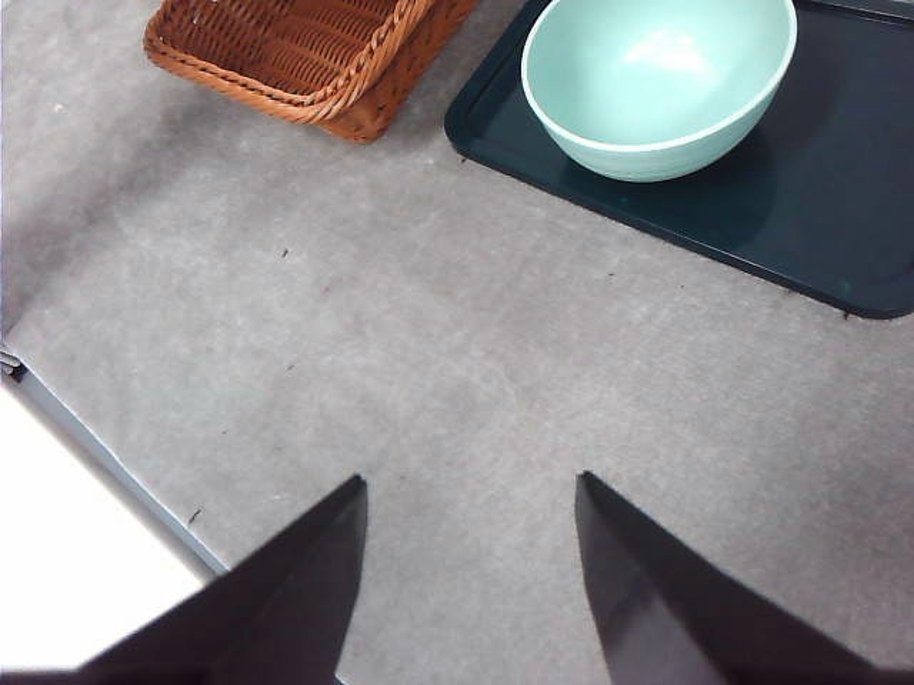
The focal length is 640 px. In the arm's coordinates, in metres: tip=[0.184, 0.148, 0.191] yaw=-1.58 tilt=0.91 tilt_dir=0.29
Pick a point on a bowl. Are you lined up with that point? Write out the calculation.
Bowl: pixel (657, 86)
Going straight down, the gripper lands at: (611, 594)
Gap right in the image ~ 0.052 m
Gap up in the image ~ 0.251 m
Image right, in the arm's axes = (cos(yaw), sin(yaw)) = (cos(-1.58), sin(-1.58)) = (-0.009, -1.000)
Image up, in the arm's axes = (-sin(yaw), cos(yaw)) = (1.000, -0.009)
Move = gap right * image right + gap up * image up = 0.052 * (-0.009, -1.000) + 0.251 * (1.000, -0.009) = (0.251, -0.054) m
Target = tip + move = (0.184, 0.148) + (0.251, -0.054) = (0.435, 0.094) m
Distance to move = sqrt(0.251**2 + (-0.054)**2) = 0.257 m
Lined up (within 0.02 m)? 0.257 >= 0.02, so no
